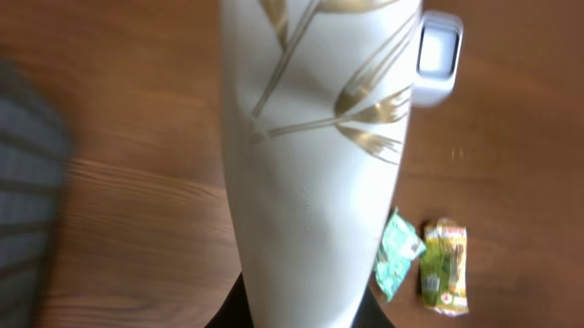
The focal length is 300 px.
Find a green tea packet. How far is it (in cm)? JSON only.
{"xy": [443, 260], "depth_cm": 46.2}
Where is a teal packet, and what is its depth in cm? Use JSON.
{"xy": [402, 246], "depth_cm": 46.2}
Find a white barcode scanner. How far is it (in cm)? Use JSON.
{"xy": [441, 26], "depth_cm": 47.5}
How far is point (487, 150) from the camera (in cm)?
57.3
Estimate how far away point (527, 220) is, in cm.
56.8
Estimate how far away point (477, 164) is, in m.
0.561
